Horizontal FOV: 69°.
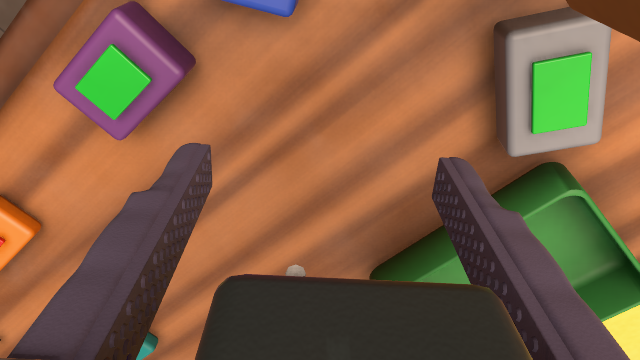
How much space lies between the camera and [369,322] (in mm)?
44

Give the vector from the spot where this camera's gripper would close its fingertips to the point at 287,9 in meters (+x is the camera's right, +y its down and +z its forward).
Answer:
(-0.016, -0.072, 0.036)

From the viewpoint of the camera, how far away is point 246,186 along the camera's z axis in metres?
0.29

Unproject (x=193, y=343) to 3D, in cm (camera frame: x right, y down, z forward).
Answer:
(-10.0, 12.9, 36.5)

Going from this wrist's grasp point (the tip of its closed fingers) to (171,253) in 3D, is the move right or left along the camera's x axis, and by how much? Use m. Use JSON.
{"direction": "left", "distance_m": 0.040}

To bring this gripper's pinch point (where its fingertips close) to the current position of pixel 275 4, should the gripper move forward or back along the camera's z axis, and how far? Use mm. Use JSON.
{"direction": "forward", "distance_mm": 35}

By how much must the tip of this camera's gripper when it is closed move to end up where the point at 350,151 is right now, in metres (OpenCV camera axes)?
(0.016, -0.013, 0.102)

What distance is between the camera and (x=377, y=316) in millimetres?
45

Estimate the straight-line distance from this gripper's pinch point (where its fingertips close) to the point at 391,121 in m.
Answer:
0.10

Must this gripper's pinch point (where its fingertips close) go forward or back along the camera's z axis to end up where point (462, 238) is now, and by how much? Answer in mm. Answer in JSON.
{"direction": "back", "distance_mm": 33}

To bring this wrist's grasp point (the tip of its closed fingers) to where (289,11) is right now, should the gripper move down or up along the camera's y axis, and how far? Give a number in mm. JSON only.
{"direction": "up", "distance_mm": 72}

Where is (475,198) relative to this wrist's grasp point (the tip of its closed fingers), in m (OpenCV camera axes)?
(0.045, 0.009, -0.031)

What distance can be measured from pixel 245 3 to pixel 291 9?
20 mm

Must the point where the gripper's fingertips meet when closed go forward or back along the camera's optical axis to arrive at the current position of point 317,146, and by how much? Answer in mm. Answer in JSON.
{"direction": "forward", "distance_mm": 101}

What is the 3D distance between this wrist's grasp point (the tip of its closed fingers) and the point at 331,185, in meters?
0.12

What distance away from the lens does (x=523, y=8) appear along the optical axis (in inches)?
8.87

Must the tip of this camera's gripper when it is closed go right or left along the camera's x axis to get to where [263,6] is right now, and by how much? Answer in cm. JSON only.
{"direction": "left", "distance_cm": 2.6}

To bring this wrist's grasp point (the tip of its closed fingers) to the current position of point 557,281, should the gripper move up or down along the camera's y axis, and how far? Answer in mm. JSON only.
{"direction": "down", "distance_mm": 26}
